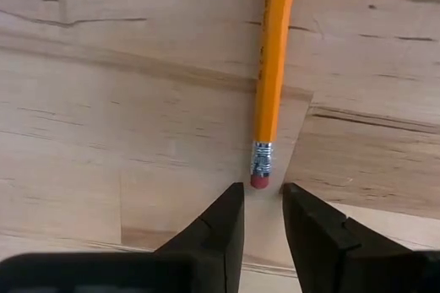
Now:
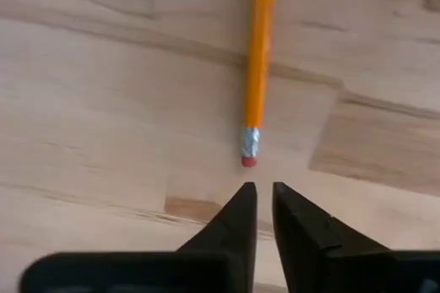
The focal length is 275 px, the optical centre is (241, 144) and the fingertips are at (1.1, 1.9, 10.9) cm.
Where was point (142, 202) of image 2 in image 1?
[95, 233]
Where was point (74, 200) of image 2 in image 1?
[17, 234]
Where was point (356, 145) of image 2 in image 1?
[335, 166]
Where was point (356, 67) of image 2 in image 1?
[328, 76]
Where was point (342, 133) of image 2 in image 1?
[317, 153]
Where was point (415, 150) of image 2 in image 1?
[405, 169]
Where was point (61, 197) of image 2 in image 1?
[1, 231]
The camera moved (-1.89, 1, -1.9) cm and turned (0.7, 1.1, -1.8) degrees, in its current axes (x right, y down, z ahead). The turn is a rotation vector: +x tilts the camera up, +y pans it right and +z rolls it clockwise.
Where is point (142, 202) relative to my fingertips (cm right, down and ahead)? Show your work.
In image 1: (95, 233)
Lens distortion: small
With the camera's turn undone = (95, 233) rotated by (-0.7, -1.1, 1.8) degrees = (85, 233)
Parallax in x = 85 - 142 = -57 px
Pixels from centre = 85 - 241 = -156 px
Depth = (focal length * move right - pixels from centre * move ahead) / parallax = (275 * (-1.89) - (-156) * (-1.9)) / (-57) = (-519.75 - 296.4) / (-57) = -816.15 / (-57) = 14.3 cm
Right of the camera = (x - centre x) * depth / focal length = (142 - 241) * 14.3 / 275 = -5.1 cm
Down from the camera = (y - centre y) * depth / focal length = (202 - 144) * 14.3 / 275 = 3.0 cm
Offset = (right, down, depth) - fingertips = (-5.1, 3.0, 14.3) - (1.1, 1.9, 10.9) = (-6.2, 1.1, 3.4) cm
Between the fingers? no
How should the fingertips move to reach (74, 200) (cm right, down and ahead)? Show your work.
In image 1: (17, 234)
Lens distortion: small
With the camera's turn undone = (17, 234) rotated by (-0.7, -1.1, 1.8) degrees = (4, 232)
Parallax in x = 4 - 74 = -70 px
Pixels from centre = 4 - 241 = -237 px
Depth = (focal length * move right - pixels from centre * move ahead) / parallax = (275 * (-1.89) - (-237) * (-1.9)) / (-70) = (-519.75 - 450.3) / (-70) = -970.05 / (-70) = 13.9 cm
Right of the camera: about -8.6 cm
Down from the camera: about 2.8 cm
Offset = (right, down, depth) - fingertips = (-8.6, 2.8, 13.9) - (1.1, 1.9, 10.9) = (-9.7, 0.9, 3.0) cm
Between the fingers? no
